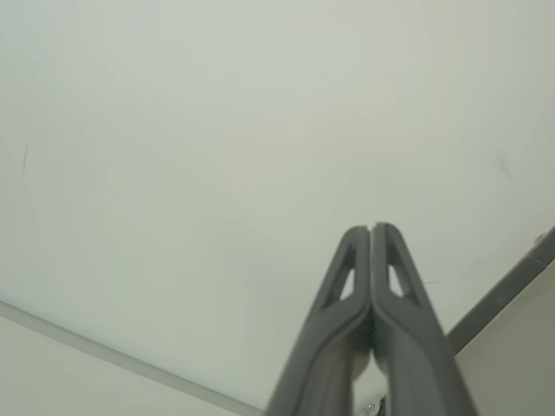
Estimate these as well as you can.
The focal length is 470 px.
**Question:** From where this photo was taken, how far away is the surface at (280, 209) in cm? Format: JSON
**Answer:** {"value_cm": 83.5}

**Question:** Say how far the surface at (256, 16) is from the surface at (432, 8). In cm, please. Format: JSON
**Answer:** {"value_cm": 24.3}

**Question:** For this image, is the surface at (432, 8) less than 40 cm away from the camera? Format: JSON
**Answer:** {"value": false}

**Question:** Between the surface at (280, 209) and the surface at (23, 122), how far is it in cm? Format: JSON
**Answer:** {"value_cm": 42.7}

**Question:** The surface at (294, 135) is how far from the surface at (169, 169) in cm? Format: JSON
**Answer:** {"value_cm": 22.2}

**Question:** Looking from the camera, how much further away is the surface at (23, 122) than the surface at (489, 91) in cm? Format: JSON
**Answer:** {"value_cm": 13.6}

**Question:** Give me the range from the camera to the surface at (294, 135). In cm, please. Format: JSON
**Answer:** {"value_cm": 76.4}

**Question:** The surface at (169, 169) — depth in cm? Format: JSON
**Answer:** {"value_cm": 83.0}

